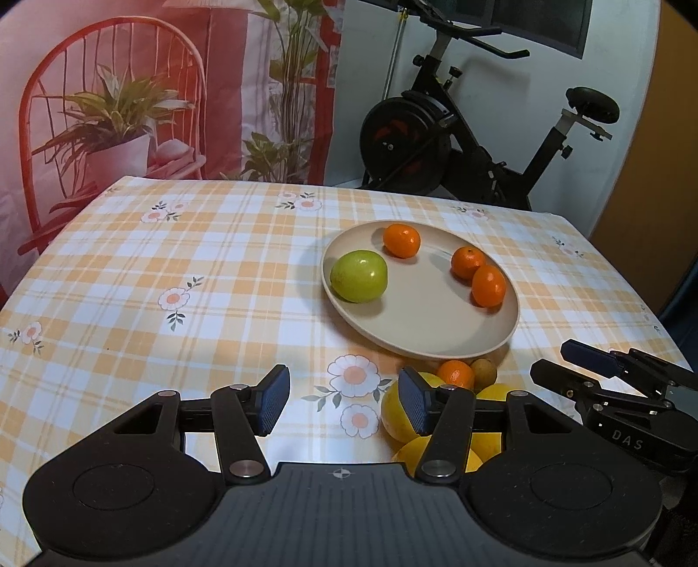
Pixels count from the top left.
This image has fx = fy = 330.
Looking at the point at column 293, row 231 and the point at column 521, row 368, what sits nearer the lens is the point at column 521, row 368.
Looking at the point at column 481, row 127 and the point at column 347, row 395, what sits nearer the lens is the point at column 347, row 395.
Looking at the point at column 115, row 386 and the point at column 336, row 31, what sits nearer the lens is the point at column 115, row 386.
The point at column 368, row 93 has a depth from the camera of 138.5 centimeters.
